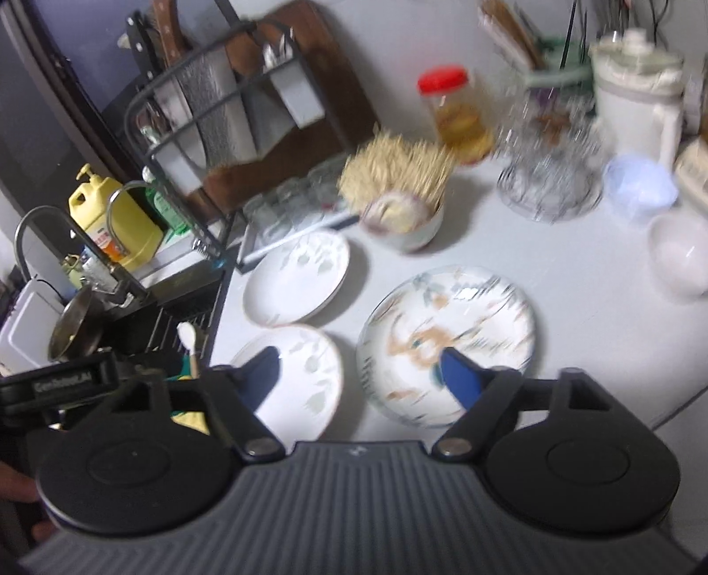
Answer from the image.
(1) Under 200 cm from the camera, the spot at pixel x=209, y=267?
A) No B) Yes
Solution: B
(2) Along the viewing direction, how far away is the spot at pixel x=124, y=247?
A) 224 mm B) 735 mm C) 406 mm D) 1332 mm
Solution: B
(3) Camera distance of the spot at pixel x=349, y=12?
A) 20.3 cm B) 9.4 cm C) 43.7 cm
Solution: C
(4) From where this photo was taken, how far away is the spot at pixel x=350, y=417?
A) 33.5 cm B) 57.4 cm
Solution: A
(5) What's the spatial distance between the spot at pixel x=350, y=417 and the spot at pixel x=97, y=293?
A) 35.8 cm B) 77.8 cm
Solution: B
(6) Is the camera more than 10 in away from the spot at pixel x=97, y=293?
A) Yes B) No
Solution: A
